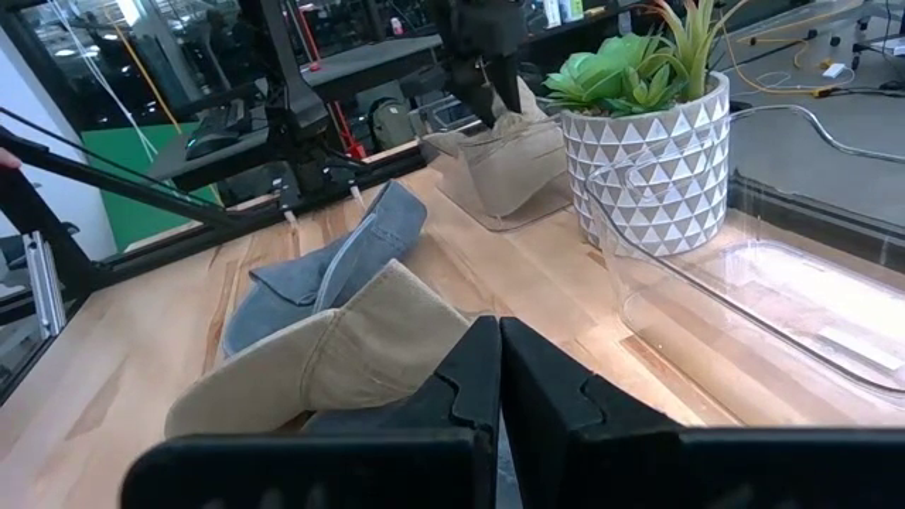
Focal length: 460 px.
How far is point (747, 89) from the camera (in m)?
3.09
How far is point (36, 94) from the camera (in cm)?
291.9
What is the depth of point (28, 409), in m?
0.44
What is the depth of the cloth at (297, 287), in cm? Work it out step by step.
Actual span: about 23.6 cm
Opposite edges: (223, 335), (423, 206)
Span in pixels = sqrt((423 - 223)^2 + (335 - 206)^2) = 238 px
Distance = focal length * actual span / span in pixels = 460 * 23.6 / 238 = 45.6 cm
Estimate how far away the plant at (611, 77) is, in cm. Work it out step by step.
Actual span: about 9.9 cm
Opposite edges: (550, 88), (681, 66)
Span in pixels = sqrt((681 - 550)^2 + (88 - 66)^2) = 133 px
Distance = focal length * actual span / span in pixels = 460 * 9.9 / 133 = 34.2 cm
